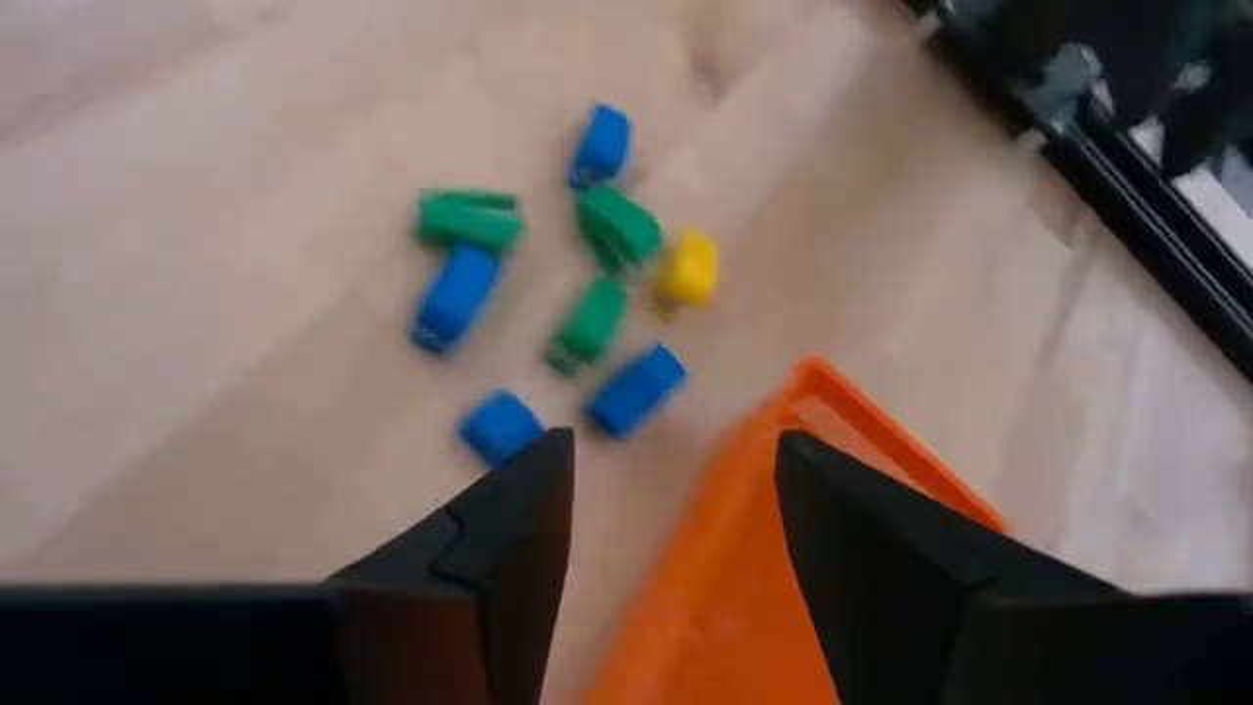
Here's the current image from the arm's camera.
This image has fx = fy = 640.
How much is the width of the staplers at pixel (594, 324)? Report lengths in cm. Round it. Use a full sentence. The staplers at pixel (594, 324) is roughly 2 centimeters across.
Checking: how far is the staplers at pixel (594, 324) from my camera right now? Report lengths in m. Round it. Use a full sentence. From the viewpoint of this photo, the staplers at pixel (594, 324) is 0.23 meters away.
